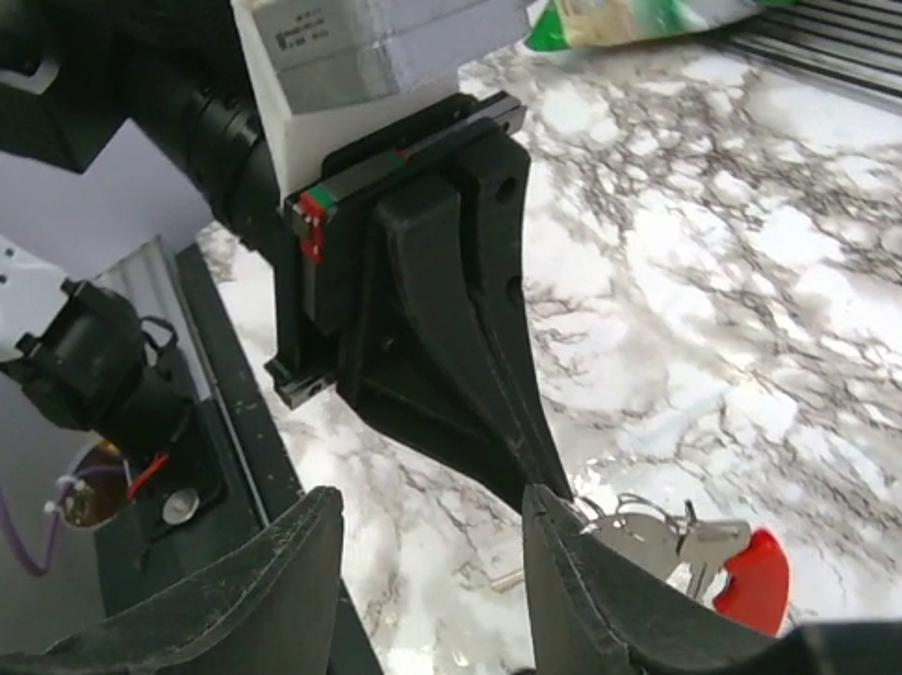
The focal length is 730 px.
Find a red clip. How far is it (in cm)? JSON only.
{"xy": [754, 599], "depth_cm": 25.7}
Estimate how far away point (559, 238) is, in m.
0.548
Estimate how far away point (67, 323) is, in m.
0.474
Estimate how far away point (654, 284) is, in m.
0.490
